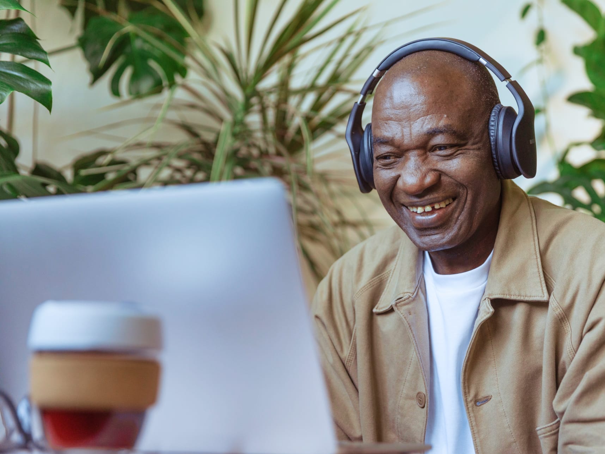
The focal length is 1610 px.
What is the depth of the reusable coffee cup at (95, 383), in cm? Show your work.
Endpoints: (97, 301), (97, 449)
Actual size ≈ 12.9 cm
Size in pixels = 449 − 301 = 148 px
Depth = focal length × actual size / size in pixels = 1610 × 12.9 / 148 = 140.3 cm
